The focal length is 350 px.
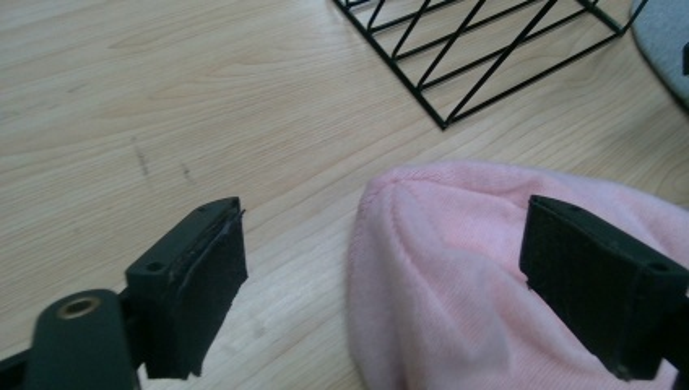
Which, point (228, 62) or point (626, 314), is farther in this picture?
point (228, 62)

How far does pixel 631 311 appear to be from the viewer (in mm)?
65

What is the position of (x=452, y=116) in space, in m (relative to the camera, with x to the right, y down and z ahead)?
(0.072, -0.051, 0.230)

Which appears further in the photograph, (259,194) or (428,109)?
(428,109)

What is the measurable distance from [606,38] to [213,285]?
34.4 cm

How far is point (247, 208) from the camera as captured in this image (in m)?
0.200

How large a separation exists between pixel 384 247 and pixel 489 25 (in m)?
0.206

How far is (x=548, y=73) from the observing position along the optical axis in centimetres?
26.0

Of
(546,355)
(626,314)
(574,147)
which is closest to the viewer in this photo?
(626,314)

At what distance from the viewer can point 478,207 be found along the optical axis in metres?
0.211

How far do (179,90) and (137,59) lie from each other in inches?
1.63

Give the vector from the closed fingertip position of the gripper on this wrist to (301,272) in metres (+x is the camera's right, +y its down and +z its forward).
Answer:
(-0.033, 0.035, 0.075)

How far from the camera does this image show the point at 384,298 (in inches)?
7.29

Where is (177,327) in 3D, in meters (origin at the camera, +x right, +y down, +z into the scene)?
(-0.030, 0.025, 0.064)

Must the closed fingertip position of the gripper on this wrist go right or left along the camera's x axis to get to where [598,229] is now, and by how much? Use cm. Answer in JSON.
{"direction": "right", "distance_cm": 4.5}

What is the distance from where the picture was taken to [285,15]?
26.6 centimetres

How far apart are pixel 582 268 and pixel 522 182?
15.6cm

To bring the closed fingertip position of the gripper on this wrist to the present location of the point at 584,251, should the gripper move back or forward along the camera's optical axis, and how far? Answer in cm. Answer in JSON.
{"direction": "back", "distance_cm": 3.6}

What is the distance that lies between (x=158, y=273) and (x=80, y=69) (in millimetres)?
243

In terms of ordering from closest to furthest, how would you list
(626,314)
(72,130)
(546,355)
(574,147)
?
1. (626,314)
2. (546,355)
3. (72,130)
4. (574,147)

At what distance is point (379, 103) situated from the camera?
0.781ft

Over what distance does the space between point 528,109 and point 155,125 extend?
0.249m

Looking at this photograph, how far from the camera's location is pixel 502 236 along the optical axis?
203 millimetres

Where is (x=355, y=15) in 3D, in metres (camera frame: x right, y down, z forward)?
(0.009, -0.138, 0.271)

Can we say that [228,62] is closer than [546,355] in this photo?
No

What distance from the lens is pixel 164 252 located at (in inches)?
2.67

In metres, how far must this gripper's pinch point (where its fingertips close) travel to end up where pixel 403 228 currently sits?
0.093
